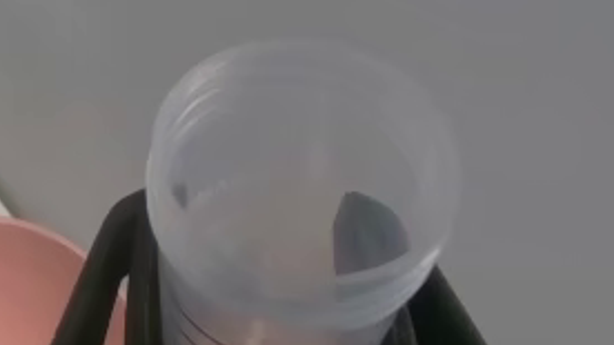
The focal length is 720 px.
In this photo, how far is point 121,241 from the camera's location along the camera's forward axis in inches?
4.23

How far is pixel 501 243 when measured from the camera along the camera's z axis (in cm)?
32.2

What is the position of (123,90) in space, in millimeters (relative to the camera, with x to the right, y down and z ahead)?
(-80, -36, 310)

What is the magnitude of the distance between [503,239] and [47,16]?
0.215m

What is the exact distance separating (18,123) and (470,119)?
0.198 m

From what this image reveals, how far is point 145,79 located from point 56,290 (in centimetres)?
9.8

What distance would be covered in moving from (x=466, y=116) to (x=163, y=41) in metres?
0.124

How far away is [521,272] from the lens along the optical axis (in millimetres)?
327

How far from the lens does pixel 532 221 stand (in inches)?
12.40

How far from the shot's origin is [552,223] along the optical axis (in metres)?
0.315

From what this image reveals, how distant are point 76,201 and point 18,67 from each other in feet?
0.224

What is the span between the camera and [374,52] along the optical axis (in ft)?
0.955

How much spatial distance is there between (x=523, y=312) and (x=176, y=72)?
18.6cm

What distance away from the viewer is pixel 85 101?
1.036 ft

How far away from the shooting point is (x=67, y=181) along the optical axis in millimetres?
335

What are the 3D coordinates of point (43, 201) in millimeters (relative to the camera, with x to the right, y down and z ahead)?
(-130, 14, 342)

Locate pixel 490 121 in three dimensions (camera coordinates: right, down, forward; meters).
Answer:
(0.070, -0.019, 0.298)

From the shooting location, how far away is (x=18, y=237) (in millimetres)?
248
